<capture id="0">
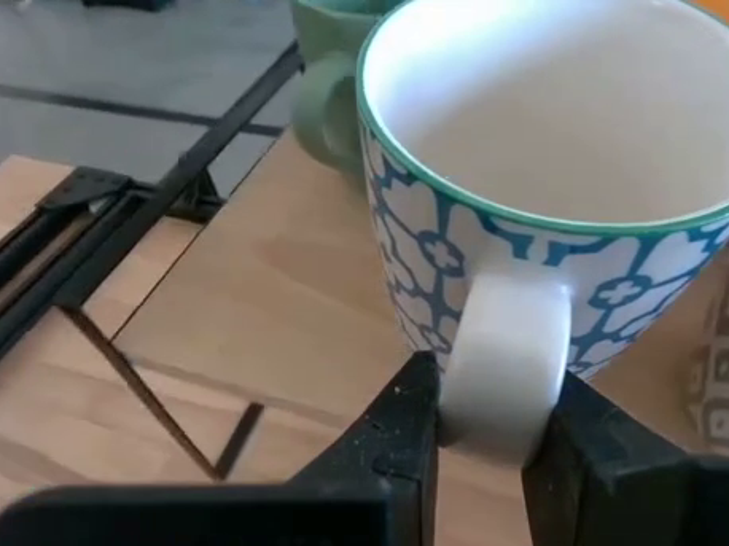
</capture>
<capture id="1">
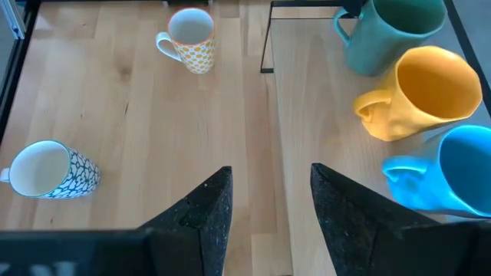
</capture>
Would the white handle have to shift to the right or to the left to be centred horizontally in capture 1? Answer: Right.
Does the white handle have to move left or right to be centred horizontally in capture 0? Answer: Left.
